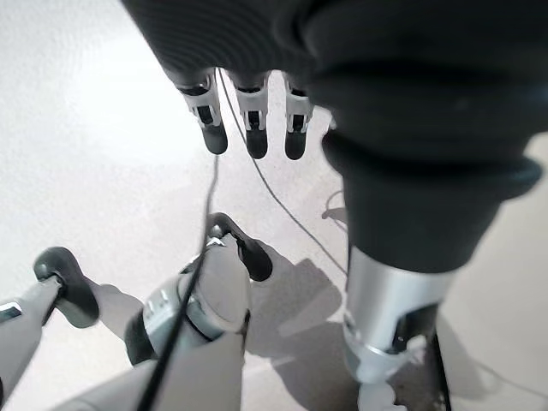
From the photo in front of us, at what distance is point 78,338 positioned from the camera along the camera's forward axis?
64.9 centimetres

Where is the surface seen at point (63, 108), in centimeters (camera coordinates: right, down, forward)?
(-43.8, -24.9, 57.6)

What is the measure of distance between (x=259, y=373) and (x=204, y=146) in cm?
55.9

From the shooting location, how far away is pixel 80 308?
61.9cm

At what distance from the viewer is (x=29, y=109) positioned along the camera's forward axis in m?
0.577

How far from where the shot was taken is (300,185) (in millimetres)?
601

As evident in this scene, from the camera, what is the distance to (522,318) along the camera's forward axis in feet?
1.326

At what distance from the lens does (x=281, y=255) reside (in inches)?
24.53

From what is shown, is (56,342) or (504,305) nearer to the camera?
(504,305)

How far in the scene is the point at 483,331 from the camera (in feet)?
1.664

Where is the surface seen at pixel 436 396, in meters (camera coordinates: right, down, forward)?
(0.403, 0.414, 0.636)

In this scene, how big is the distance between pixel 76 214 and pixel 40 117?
0.216m

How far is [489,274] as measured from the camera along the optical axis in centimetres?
44.5

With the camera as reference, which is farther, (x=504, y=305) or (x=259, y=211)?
(x=259, y=211)

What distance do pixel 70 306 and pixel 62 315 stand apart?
0.066 m

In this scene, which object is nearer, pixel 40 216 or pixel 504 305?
pixel 504 305

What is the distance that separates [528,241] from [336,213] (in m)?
0.320

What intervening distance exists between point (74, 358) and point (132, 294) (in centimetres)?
22.6

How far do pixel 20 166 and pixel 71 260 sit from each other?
23.3 cm

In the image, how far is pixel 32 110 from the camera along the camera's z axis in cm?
57.7

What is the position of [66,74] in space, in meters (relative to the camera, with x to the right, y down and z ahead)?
(-0.426, -0.317, 0.568)
